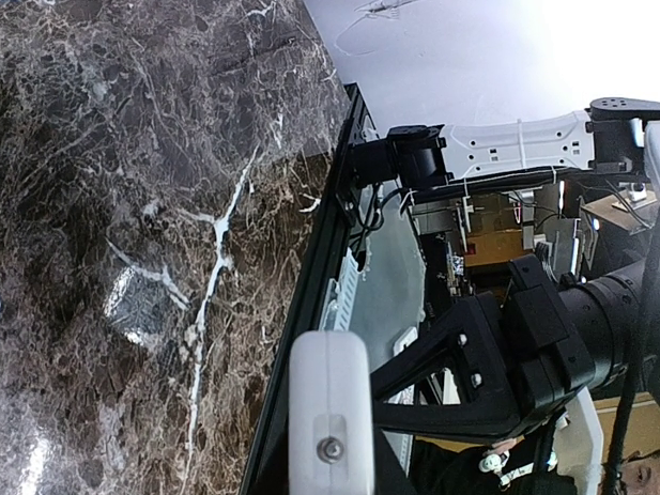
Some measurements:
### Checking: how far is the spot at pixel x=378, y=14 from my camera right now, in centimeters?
54.0

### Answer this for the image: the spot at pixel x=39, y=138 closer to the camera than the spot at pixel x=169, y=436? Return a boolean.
True

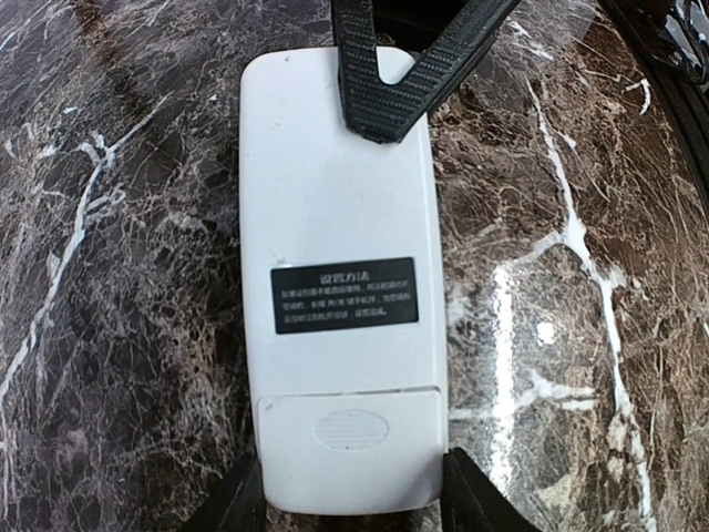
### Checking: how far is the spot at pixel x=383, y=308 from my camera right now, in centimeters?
9.4

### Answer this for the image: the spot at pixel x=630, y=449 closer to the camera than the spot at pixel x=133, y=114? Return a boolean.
True

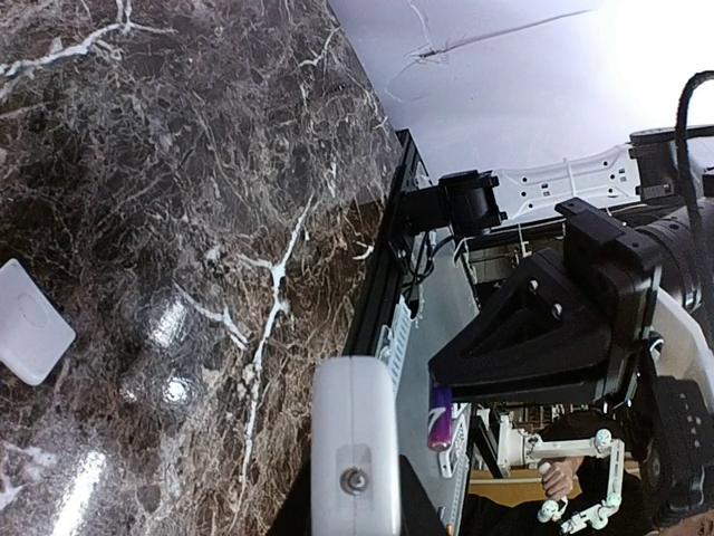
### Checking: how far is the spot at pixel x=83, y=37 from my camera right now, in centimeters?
16.1

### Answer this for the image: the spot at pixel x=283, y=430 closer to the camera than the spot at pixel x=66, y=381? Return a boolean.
False

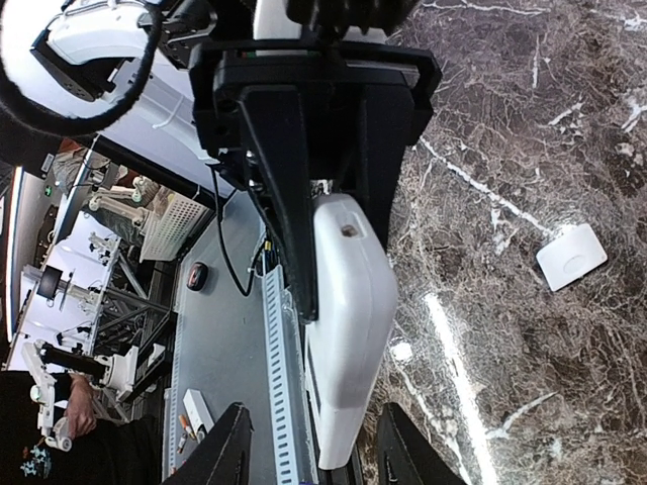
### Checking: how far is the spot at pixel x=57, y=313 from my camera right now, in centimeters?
268.2

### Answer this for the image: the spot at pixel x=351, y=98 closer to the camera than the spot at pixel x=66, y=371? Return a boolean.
True

